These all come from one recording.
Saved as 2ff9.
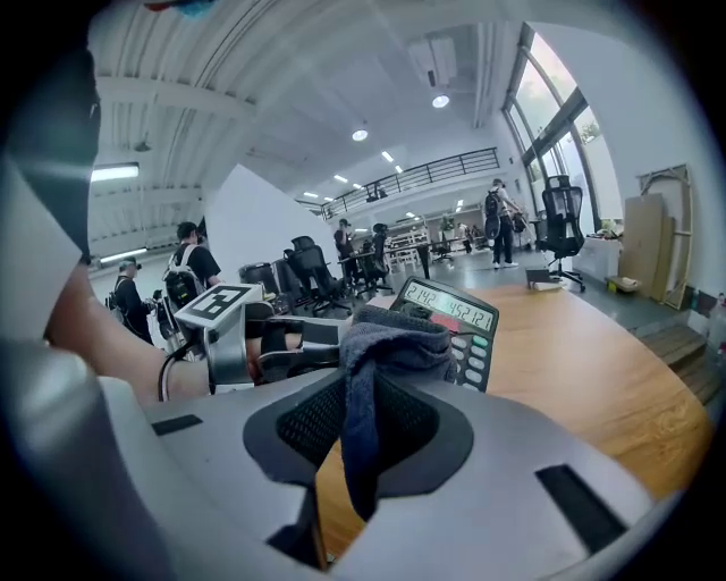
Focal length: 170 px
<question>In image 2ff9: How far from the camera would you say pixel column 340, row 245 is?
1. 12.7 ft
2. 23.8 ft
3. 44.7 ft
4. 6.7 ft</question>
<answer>1</answer>
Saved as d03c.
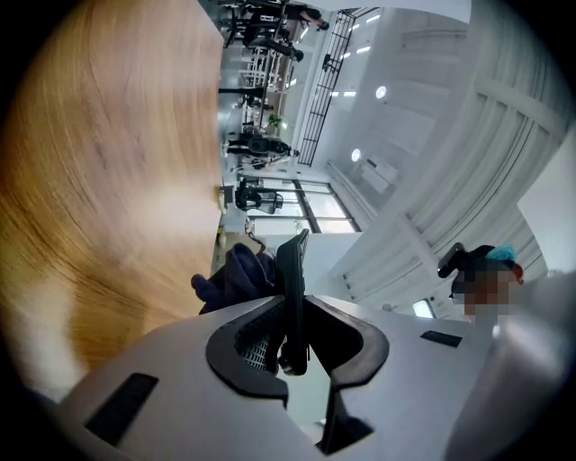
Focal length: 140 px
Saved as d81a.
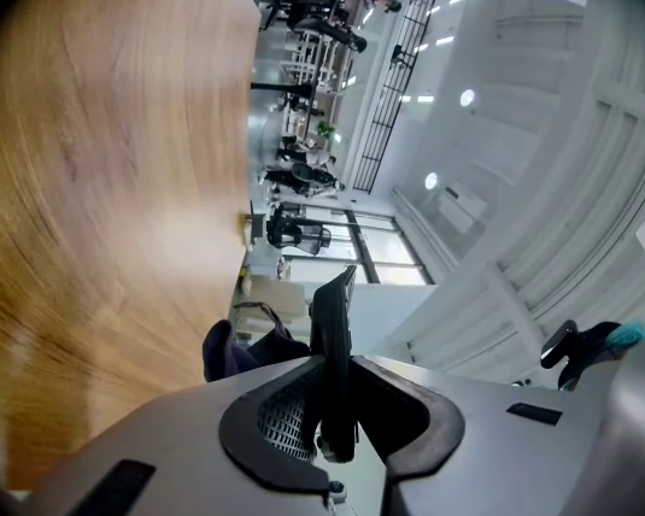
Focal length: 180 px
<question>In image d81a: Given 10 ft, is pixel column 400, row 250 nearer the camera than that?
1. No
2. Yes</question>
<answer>1</answer>
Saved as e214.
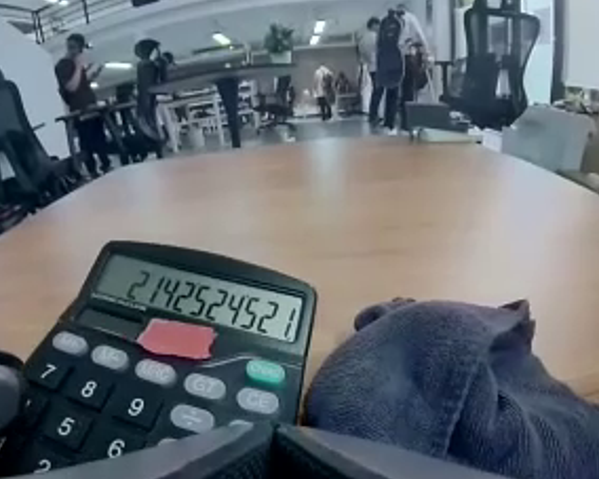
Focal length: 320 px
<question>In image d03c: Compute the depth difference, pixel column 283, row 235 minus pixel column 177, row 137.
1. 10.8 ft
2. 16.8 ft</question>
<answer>1</answer>
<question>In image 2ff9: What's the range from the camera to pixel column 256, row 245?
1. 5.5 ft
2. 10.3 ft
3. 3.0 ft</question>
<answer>2</answer>
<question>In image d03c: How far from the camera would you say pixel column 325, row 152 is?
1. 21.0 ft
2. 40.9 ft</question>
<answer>1</answer>
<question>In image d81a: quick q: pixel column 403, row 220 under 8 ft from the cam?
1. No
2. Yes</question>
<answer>1</answer>
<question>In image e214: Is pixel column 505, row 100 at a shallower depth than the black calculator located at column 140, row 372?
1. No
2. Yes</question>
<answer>1</answer>
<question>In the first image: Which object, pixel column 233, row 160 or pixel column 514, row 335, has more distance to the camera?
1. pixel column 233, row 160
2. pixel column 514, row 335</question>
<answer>1</answer>
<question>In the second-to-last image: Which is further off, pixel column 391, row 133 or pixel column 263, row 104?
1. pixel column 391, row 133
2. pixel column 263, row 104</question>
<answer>1</answer>
